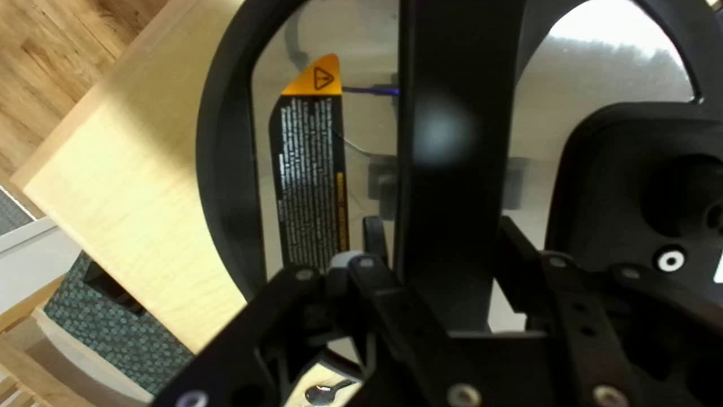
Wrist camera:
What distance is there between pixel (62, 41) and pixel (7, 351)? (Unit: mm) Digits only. 862
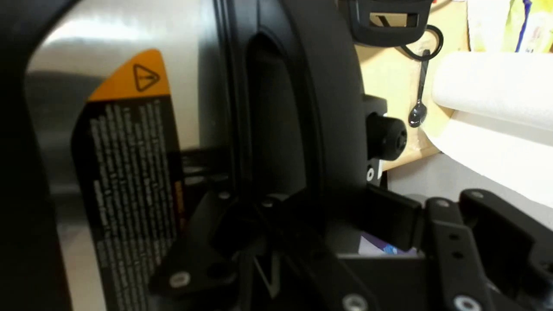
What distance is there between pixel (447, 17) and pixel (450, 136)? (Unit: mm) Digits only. 213
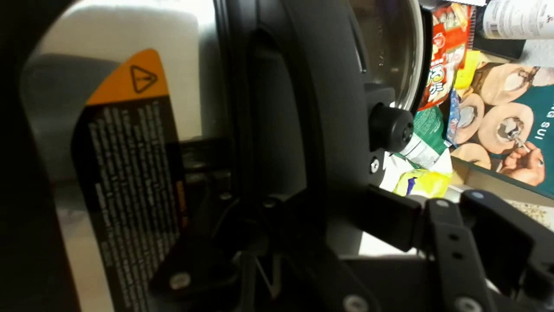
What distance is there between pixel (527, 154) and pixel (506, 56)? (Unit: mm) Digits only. 212
